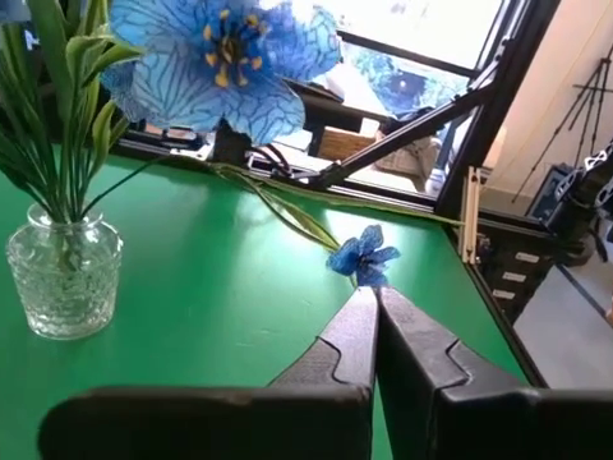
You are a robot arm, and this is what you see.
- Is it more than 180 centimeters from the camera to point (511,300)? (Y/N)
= N
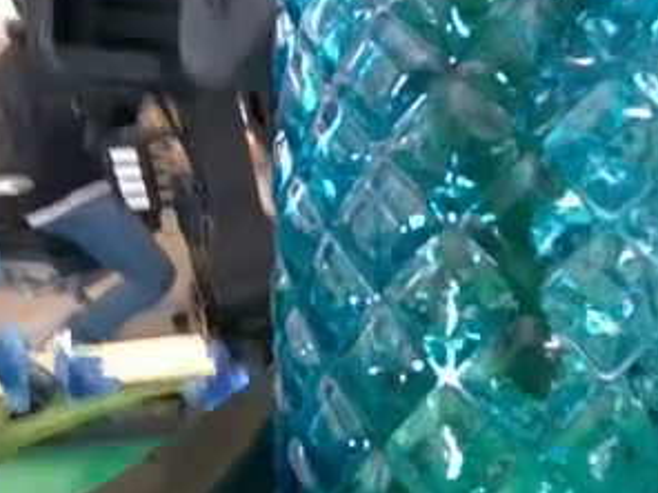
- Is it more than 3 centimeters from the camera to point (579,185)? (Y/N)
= Y
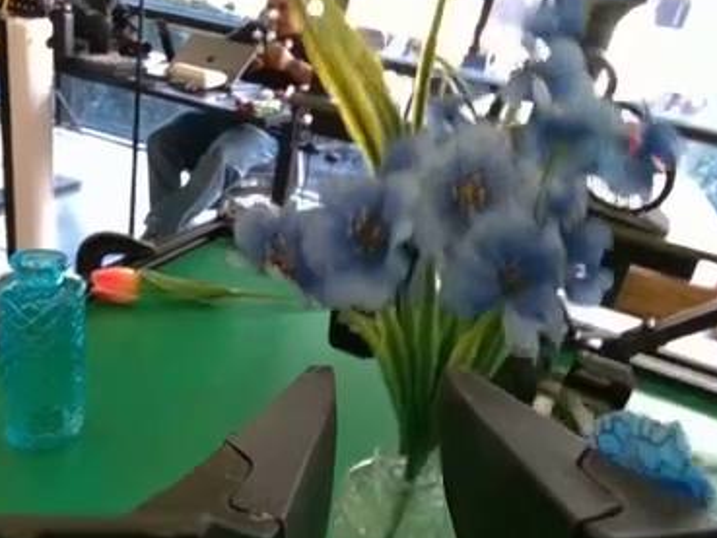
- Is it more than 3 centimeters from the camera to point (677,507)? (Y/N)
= Y
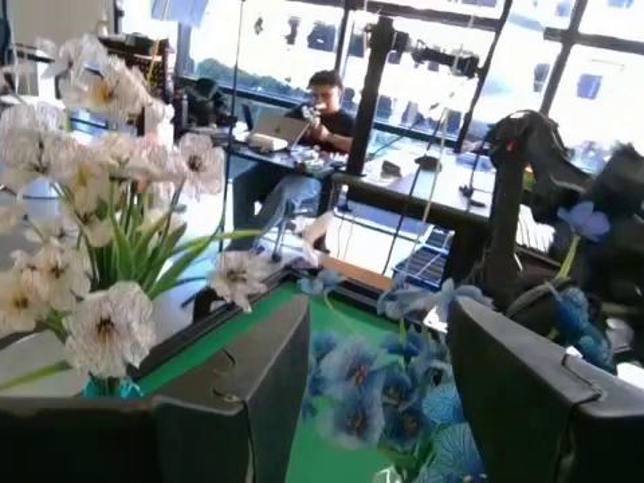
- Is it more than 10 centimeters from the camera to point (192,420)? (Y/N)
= N
